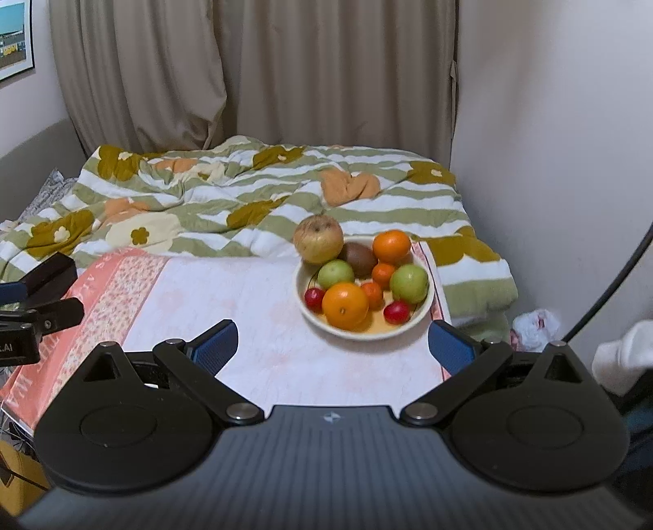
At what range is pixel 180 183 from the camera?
1049 mm

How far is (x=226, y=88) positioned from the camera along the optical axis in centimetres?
127.5

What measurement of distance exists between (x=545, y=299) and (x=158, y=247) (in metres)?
1.152

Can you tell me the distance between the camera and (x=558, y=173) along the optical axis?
62.0cm

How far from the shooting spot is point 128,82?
1.121 metres

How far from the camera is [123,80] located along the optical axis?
3.643ft

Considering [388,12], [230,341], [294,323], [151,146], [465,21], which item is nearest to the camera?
[230,341]

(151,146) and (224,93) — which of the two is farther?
(151,146)

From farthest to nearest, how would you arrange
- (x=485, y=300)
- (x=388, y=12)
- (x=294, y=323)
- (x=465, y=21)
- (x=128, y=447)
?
(x=388, y=12)
(x=465, y=21)
(x=485, y=300)
(x=294, y=323)
(x=128, y=447)

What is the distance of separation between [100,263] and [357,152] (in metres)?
1.124

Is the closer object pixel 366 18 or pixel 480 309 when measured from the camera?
pixel 480 309

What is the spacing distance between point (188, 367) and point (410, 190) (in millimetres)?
1044

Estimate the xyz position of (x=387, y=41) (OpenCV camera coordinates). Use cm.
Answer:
(26.4, -97.4, 115.4)

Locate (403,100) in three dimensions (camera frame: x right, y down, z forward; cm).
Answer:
(36.7, -75.8, 136.8)

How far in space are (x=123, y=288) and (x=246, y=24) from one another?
125.8 centimetres

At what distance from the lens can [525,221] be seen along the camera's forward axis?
2.631ft

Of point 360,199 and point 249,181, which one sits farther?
point 249,181

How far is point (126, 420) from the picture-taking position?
4.5 centimetres

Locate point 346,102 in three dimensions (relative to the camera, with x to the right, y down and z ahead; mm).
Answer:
(81, -727, 1364)

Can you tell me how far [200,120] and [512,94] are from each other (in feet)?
4.435

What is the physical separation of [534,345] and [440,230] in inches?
17.11

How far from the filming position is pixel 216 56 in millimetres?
1102

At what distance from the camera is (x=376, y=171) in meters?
1.107
